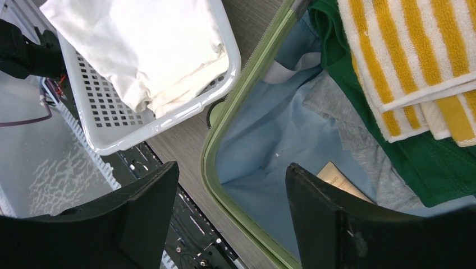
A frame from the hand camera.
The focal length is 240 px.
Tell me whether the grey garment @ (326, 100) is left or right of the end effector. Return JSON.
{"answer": "right"}
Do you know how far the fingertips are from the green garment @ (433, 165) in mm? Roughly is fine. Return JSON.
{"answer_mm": 192}
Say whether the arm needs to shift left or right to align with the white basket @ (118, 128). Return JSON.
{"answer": "left"}
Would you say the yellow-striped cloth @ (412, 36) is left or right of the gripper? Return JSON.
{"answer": "right"}
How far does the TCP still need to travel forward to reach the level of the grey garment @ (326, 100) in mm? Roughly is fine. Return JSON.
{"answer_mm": 119}
